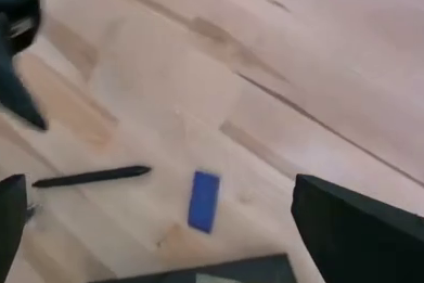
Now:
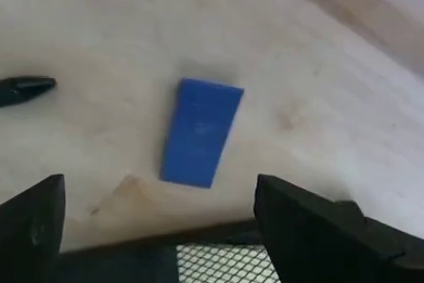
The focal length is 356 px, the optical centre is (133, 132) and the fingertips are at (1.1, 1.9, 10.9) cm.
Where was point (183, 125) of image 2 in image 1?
[197, 195]
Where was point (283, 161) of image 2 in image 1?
[244, 221]
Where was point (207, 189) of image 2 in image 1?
[209, 235]
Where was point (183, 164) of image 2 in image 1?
[198, 216]
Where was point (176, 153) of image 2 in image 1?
[194, 210]
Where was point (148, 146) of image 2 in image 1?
[183, 206]
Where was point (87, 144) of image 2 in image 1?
[159, 203]
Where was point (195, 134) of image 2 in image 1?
[202, 200]
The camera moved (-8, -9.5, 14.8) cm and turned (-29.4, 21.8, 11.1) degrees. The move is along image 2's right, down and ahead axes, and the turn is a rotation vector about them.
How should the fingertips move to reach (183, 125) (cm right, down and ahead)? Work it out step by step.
Same point in image 1: (197, 195)
Lens distortion: small
Without the rotation = (197, 195) rotated by (29.4, -21.8, -11.1) degrees = (50, 5)
Disparity in x = 50 - 183 = -133 px
Pixels from centre = 50 - 133 = -83 px
Depth = (focal length × move right - pixels from centre × move ahead) / disparity = (356 × (-8) - (-83) × 14.8) / (-133) = (-2848 - (-1228.4)) / (-133) = -1619.6 / (-133) = 12.2 cm
Right of the camera = (x - centre x) × depth / focal length = (183 - 133) × 12.2 / 356 = 1.7 cm
Down from the camera = (y - centre y) × depth / focal length = (125 - 132) × 12.2 / 356 = -0.2 cm
Offset = (right, down, depth) - fingertips = (1.7, -0.2, 12.2) - (1.1, 1.9, 10.9) = (0.6, -2.1, 1.3) cm
Between the fingers? no
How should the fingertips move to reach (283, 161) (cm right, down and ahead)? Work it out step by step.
Same point in image 1: (244, 221)
Lens distortion: small
Without the rotation = (244, 221) rotated by (29.4, -21.8, -11.1) degrees = (100, 24)
Disparity in x = 100 - 283 = -183 px
Pixels from centre = 100 - 133 = -33 px
Depth = (focal length × move right - pixels from centre × move ahead) / disparity = (356 × (-8) - (-33) × 14.8) / (-183) = (-2848 - (-488.4)) / (-183) = -2359.6 / (-183) = 12.9 cm
Right of the camera = (x - centre x) × depth / focal length = (283 - 133) × 12.9 / 356 = 5.4 cm
Down from the camera = (y - centre y) × depth / focal length = (161 - 132) × 12.9 / 356 = 1.1 cm
Offset = (right, down, depth) - fingertips = (5.4, 1.1, 12.9) - (1.1, 1.9, 10.9) = (4.3, -0.8, 2.0) cm
Between the fingers? no
